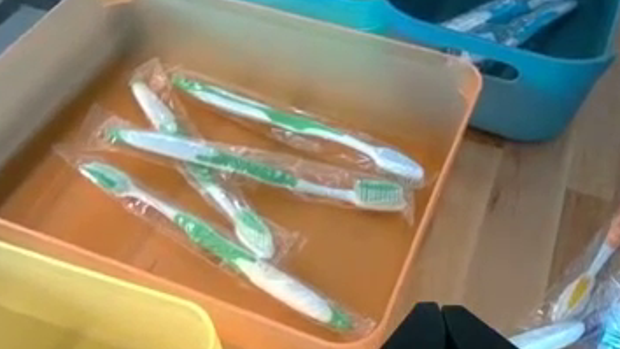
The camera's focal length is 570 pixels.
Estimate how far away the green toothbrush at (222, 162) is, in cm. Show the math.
Real size ≈ 18.6 cm
Endpoints: (110, 138), (406, 201)
Size in the image = √((406 − 110)² + (201 − 138)²) = 303 px
Distance from the camera = focal length × real size ÷ size in the image = 570 × 18.6 ÷ 303 = 35.0 cm
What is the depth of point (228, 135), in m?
0.362
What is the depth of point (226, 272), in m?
0.308
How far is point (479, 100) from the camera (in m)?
0.345
